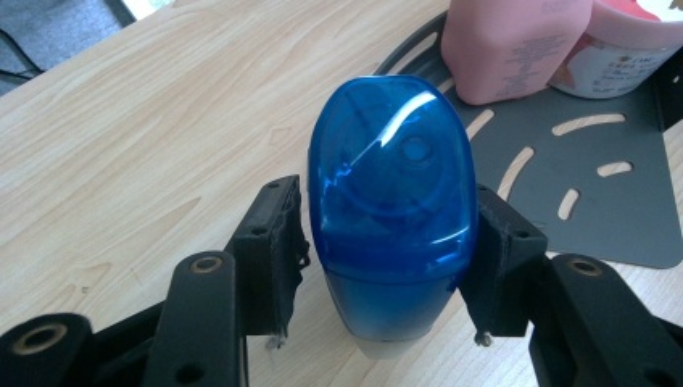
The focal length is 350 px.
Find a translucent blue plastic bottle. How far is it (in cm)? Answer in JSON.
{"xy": [395, 233], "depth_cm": 8.1}
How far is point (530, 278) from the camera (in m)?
0.076
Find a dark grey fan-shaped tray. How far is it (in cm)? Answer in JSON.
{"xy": [596, 166], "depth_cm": 24.2}
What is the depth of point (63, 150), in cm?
27.0
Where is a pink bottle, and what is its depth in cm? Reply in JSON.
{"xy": [508, 39], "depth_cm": 20.2}
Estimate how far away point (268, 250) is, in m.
0.075
